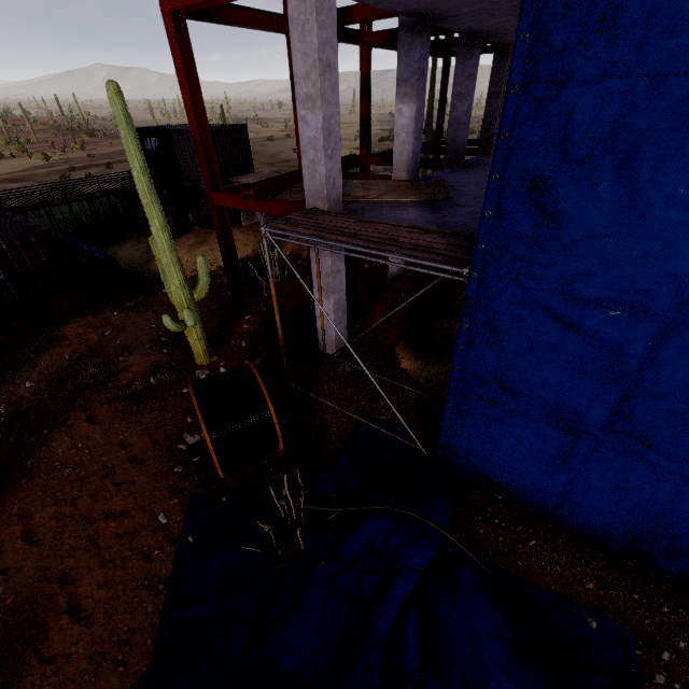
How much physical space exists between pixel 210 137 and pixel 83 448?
8174 mm

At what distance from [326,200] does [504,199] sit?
4410mm

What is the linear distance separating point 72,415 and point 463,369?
8830 mm

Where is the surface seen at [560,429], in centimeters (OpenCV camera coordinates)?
(305, 119, 486)

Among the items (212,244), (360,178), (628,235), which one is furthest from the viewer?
(212,244)

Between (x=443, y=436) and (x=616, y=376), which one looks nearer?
(x=616, y=376)

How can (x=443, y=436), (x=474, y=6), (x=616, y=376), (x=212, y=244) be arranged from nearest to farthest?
(x=616, y=376) → (x=443, y=436) → (x=474, y=6) → (x=212, y=244)

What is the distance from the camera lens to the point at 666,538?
4734 millimetres

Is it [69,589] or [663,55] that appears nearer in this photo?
[663,55]

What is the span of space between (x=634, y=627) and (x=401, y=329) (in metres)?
6.69

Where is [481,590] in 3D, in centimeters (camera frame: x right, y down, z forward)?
(198, 355, 496)

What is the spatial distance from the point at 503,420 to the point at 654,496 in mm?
1991

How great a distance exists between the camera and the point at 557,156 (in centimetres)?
343

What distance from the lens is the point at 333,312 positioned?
354 inches

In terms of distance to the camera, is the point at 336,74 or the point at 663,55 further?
the point at 336,74

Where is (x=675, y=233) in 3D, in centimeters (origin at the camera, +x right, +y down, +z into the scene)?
(306, -103, 319)

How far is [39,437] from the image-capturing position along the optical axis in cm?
760

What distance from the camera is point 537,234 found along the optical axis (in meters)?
3.85

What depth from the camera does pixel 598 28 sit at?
2867mm

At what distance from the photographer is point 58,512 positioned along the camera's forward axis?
6242 millimetres

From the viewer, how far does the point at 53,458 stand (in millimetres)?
7168

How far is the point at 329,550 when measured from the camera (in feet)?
17.8

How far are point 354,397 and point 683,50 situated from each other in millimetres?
7147
